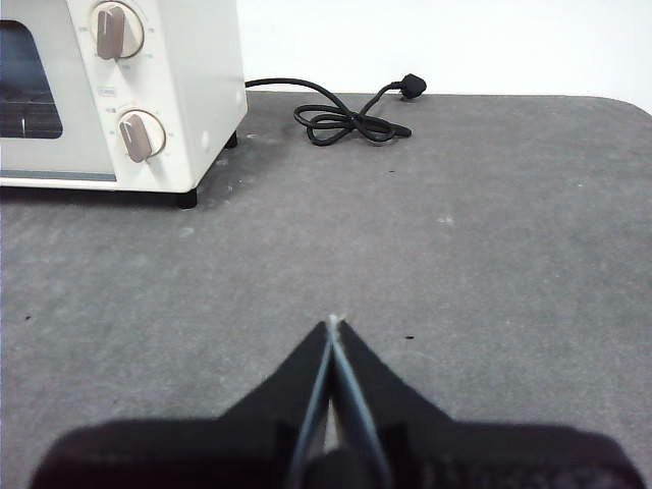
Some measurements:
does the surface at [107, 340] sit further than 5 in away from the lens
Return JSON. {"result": true}
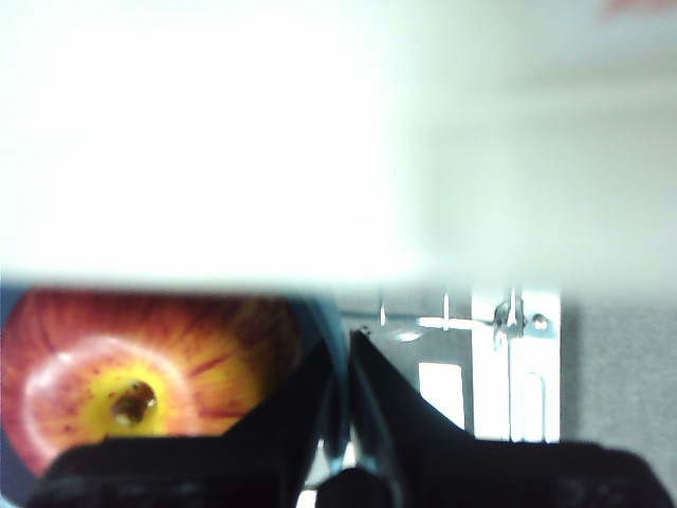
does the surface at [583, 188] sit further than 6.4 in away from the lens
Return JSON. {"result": true}
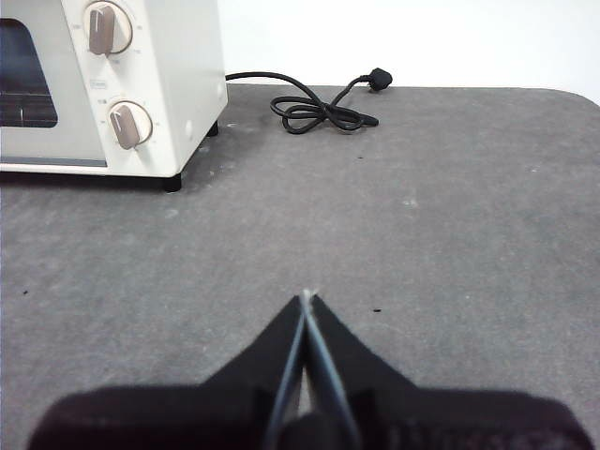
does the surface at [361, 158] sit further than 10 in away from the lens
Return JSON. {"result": true}
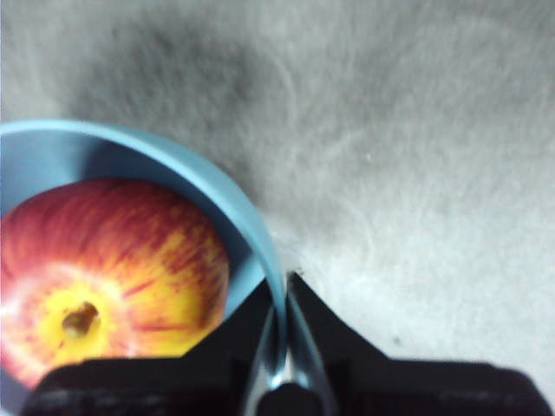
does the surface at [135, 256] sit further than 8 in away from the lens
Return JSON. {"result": false}
